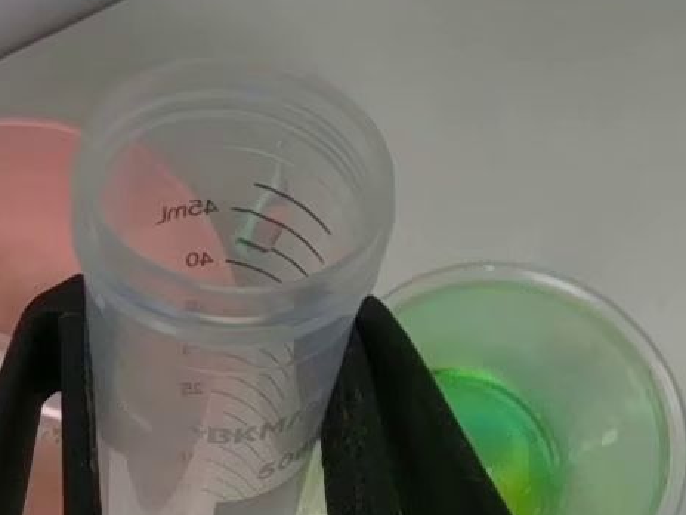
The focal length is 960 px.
Distance, point (8, 416) to point (231, 46) in cm? Leave out the unit. -> 29.3
Tell me how far into the scene point (402, 255) sits, measured from the camera. In cm, please. Leave out the unit. -> 35.2
Give me the depth of point (231, 46). In cm, please. Leave out the unit. -> 37.5
Calculate the distance from point (500, 165) to point (399, 73). In cm, please. Leave out the unit. -> 5.0
Point (482, 113) closer than point (8, 416)? Yes or no? -> no
Find the depth of point (500, 165). In cm, please. Leave out the unit. -> 36.4
